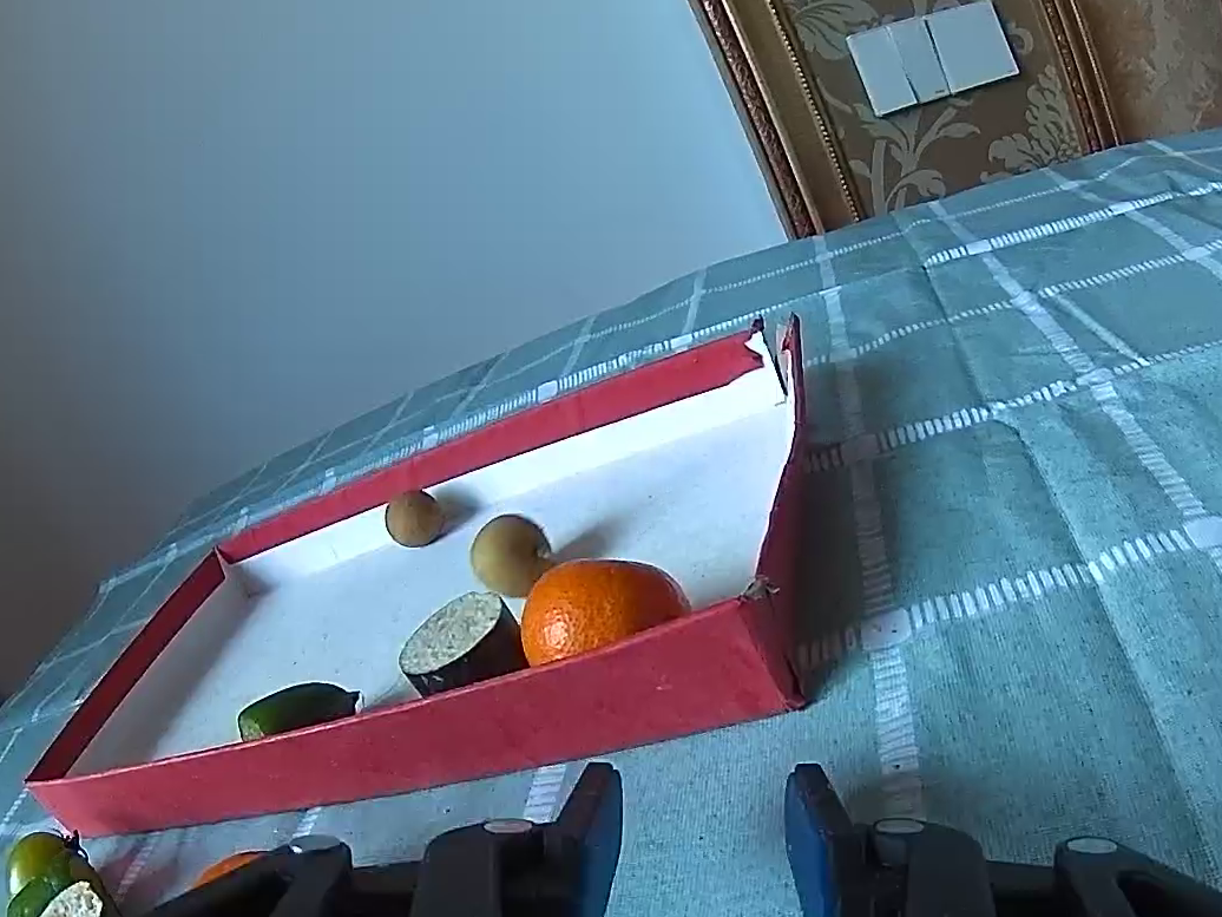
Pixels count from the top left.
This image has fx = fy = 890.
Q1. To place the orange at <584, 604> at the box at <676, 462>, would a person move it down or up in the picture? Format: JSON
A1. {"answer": "up"}

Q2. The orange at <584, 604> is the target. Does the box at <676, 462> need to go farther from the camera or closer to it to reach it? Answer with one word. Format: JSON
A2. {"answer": "closer"}

